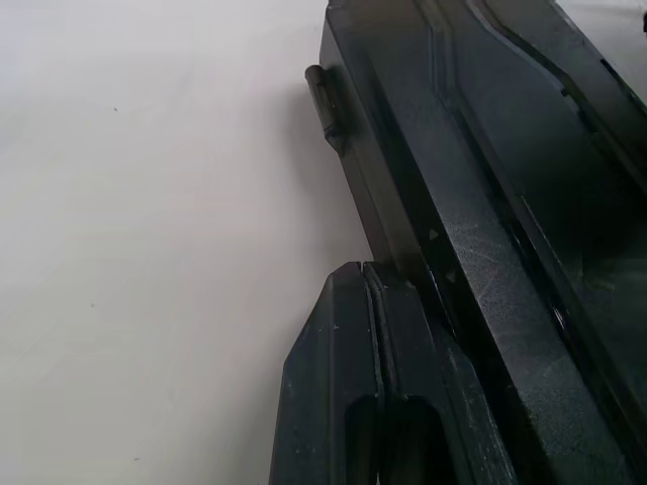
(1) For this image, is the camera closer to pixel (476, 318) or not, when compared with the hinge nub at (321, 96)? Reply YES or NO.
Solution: YES
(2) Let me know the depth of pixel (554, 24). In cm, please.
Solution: 10.7 centimetres
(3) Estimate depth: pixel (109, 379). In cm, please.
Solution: 9.0 centimetres
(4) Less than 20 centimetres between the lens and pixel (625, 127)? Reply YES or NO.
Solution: YES
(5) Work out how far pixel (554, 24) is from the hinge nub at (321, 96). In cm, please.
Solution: 6.6 centimetres
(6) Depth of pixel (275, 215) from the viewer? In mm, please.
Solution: 111 millimetres
